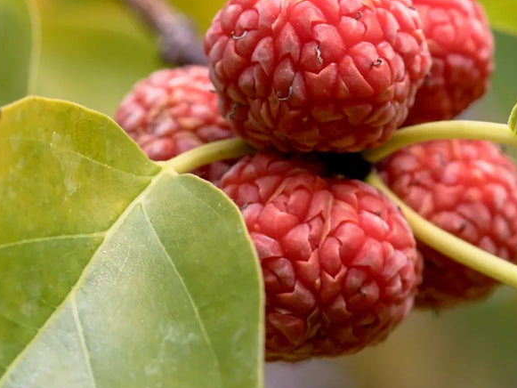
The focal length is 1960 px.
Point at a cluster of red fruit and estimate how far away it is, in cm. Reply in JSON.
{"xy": [318, 124], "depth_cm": 20.9}
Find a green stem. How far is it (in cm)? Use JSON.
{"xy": [465, 249], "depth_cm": 21.0}
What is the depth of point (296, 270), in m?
0.206
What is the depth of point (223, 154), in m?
0.219
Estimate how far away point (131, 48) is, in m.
0.289
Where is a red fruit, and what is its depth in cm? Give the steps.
Location: (318, 55)
Endpoints: (208, 55), (427, 52)
Apparent size = √((427 - 208)² + (55 - 52)²) = 219 px
Real size ≈ 2.3 cm
Distance = focal length × real size / apparent size = 1960 × 2.3 / 219 = 20.6 cm
